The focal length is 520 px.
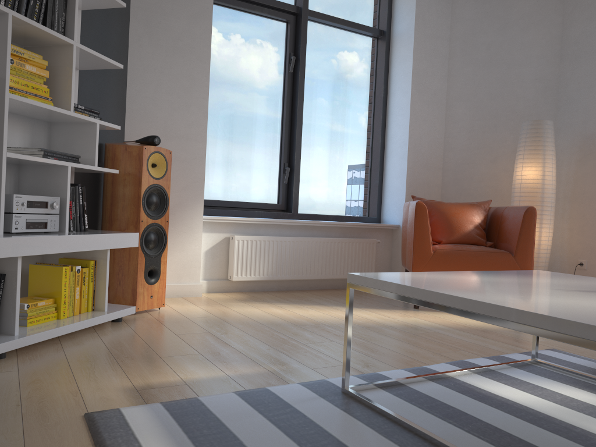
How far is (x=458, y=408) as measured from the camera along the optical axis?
176 cm

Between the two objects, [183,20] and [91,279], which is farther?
[183,20]

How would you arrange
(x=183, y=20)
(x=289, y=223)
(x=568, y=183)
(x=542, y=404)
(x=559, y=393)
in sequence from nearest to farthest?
(x=542, y=404) → (x=559, y=393) → (x=183, y=20) → (x=289, y=223) → (x=568, y=183)

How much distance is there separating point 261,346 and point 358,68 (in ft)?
11.2

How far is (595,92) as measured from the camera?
4450 mm

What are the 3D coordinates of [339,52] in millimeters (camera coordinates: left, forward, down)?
(-398, 4936, -1634)

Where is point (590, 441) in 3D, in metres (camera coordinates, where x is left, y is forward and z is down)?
(-0.88, 1.54, 0.65)

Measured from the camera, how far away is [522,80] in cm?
483

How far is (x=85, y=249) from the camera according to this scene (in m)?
2.50

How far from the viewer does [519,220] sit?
375 centimetres

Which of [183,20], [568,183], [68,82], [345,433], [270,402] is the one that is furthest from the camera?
[568,183]

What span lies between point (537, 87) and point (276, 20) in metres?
2.48

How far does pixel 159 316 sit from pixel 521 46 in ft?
13.3

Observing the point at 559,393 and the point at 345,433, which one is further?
the point at 559,393

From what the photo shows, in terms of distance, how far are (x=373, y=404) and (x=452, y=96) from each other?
3.95 m

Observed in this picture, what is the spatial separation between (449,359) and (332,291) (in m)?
2.05

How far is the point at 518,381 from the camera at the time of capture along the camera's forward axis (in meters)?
2.10

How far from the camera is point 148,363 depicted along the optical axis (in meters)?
2.14

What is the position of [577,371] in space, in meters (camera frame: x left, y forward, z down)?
(-1.25, 2.30, 0.66)

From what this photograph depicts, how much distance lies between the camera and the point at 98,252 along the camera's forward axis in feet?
9.05

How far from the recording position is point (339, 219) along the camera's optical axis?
4859 millimetres

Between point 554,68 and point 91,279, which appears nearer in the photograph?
point 91,279

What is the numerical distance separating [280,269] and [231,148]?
3.69 feet
